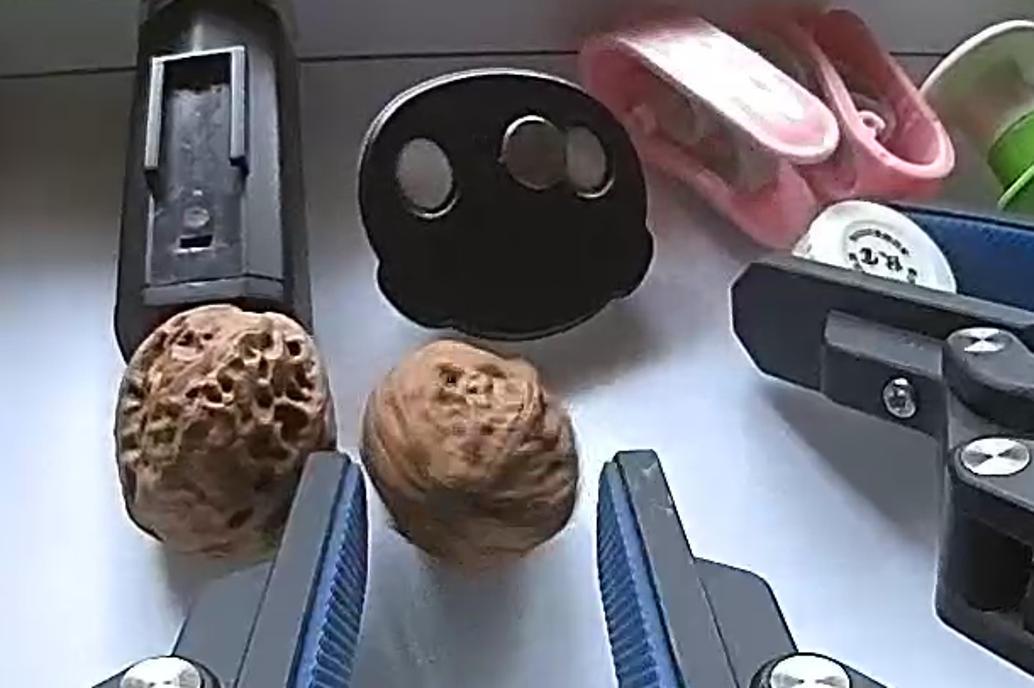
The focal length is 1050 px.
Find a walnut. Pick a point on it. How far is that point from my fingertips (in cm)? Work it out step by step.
Where the fingertips would meet: pixel (475, 488), depth ~ 13.1 cm
Walnut: pixel (221, 416), depth ~ 11.4 cm
Forward = object depth - fingertip depth = 11.4 - 13.1 = -1.7 cm
Right of the fingertips ~ -2.9 cm
Down from the fingertips ~ -1.2 cm
Straight-line distance = sqrt(forward**2 + right**2 + down**2) = sqrt((-1.7)**2 + (-2.9)**2 + (-1.2)**2) = 3.6 cm
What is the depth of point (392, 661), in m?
0.123
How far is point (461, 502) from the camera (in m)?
0.113
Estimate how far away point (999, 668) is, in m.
0.130
